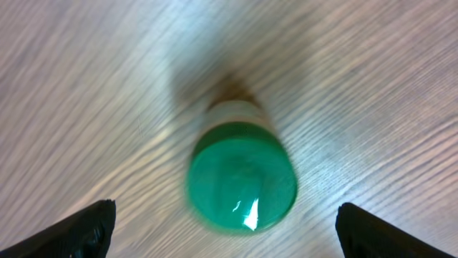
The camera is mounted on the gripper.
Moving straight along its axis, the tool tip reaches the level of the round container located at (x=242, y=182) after 3.0 cm.
